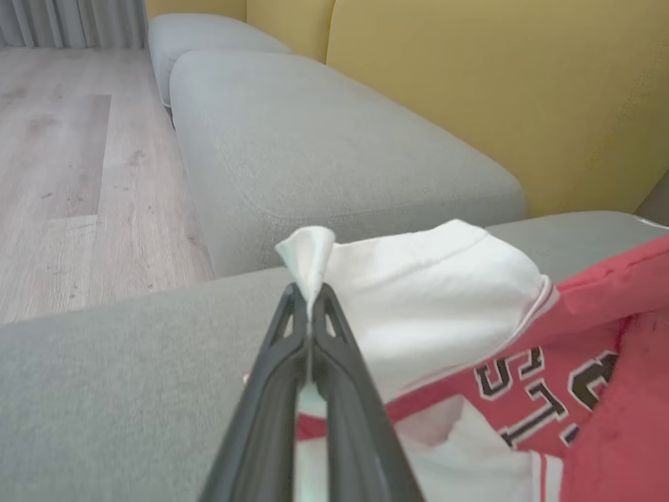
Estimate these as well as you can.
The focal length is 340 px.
(1) Depth of point <110, 33> from the viewer?
Solution: Looks like 256.3 cm.
(2) Point <340, 208> vs point <379, 91>, which is nearer the lens?
Solution: Going with point <340, 208>.
(3) Which of these is closer to the viewer: point <444, 393> or point <337, 44>?
Solution: Point <444, 393> is the nearer one.
(4) I'm trying to figure out if point <127, 106> or point <153, 199> is closer to the camera. Which?
Solution: Point <153, 199> is in front.
(5) For the log: distance between point <337, 44> and point <153, 199>?
Solution: Around 88.4 cm, point to point.
(6) Please determine how far apart point <379, 91> and point <110, 33> are.
Solution: Around 270.6 cm.
